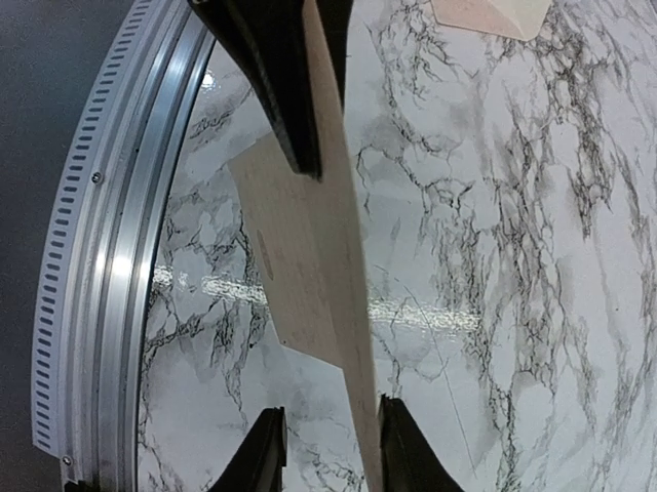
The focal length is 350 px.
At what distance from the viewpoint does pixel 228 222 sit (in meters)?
0.27

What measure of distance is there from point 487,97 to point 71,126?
16.45 inches

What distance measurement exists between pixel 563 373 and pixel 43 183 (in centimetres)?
53.3

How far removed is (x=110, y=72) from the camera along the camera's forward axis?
29.9 centimetres

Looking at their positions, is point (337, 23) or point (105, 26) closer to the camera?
point (337, 23)

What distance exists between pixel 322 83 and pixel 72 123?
34.9 cm

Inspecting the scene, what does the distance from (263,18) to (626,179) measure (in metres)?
0.42

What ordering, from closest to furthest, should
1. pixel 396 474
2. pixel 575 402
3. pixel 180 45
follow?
pixel 396 474 → pixel 575 402 → pixel 180 45

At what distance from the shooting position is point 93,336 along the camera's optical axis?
0.26 metres

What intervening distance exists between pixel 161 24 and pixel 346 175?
36.7cm

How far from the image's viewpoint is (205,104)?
0.949 feet

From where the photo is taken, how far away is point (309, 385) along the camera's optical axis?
0.835ft

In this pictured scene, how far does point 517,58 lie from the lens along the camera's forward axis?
1.008 feet

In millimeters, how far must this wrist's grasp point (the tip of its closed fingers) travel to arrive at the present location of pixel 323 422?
178

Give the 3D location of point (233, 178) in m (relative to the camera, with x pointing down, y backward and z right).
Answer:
(-0.053, -0.278, -0.070)

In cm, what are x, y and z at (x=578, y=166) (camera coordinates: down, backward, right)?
(-7.9, -28.9, 26.3)

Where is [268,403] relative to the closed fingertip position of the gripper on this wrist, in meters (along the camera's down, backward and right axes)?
(0.070, -0.158, -0.041)

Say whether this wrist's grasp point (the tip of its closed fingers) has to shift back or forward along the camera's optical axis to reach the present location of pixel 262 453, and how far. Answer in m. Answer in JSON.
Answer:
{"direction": "back", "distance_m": 0.027}

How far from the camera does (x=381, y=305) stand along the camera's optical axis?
0.870 feet

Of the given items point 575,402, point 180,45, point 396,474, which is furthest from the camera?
point 180,45

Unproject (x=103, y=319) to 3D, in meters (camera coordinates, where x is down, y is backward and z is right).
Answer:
(0.064, -0.260, -0.186)

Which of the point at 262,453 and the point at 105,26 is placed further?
the point at 105,26

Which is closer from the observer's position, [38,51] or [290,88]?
[290,88]

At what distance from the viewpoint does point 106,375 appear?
252 mm

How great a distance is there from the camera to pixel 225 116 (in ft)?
0.94

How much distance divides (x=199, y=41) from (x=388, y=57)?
7.43 inches

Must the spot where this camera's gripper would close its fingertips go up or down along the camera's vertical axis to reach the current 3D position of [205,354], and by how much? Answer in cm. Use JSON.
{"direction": "down", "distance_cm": 3.4}
